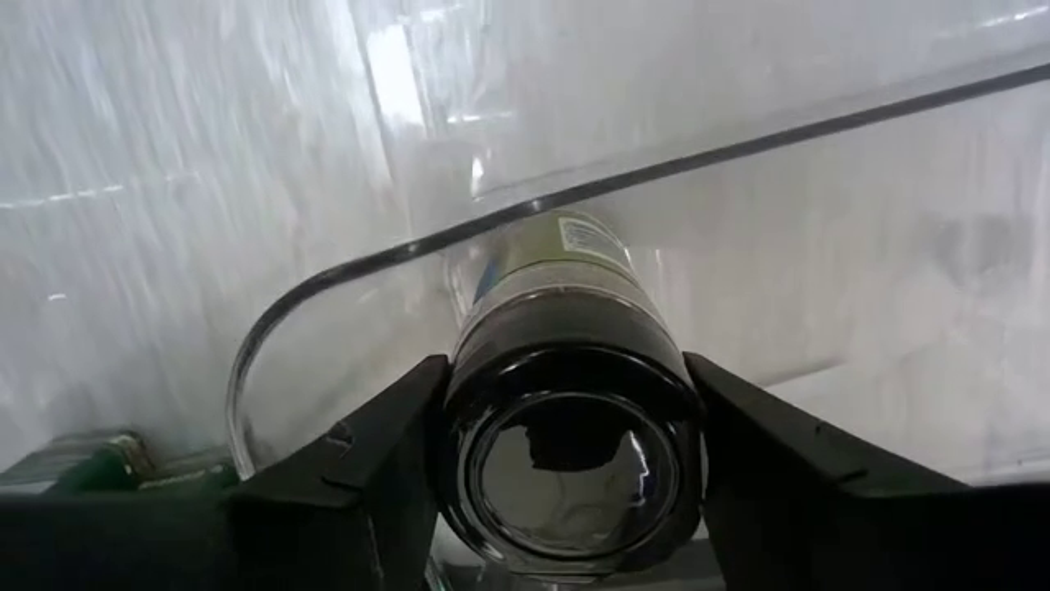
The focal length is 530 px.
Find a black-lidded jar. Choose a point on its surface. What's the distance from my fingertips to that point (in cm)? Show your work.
Where the fingertips would meet: pixel (575, 385), depth ≈ 10.9 cm
Black-lidded jar: pixel (566, 444), depth ≈ 8.3 cm
Ahead = object depth - fingertip depth = 8.3 - 10.9 = -2.6 cm
Right of the fingertips ≈ -0.4 cm
Down from the fingertips ≈ 0.5 cm
Straight-line distance = √(ahead² + right² + down²) = √((-2.6)² + (-0.4)² + 0.5²) = 2.7 cm
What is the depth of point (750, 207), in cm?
17.2
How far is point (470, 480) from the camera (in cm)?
8.4
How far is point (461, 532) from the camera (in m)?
0.088
